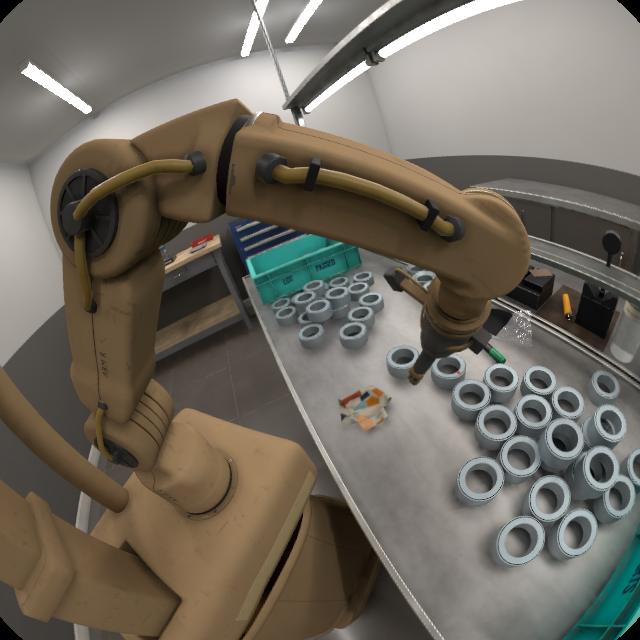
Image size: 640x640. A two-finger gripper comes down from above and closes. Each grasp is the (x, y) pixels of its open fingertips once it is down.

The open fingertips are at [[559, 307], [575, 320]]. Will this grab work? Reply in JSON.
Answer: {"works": false, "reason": "blocked"}

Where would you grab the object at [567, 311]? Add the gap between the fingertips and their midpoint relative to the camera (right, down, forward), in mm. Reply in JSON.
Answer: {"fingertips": [[555, 308], [575, 310]], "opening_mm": 62, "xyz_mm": [617, -27, 457]}

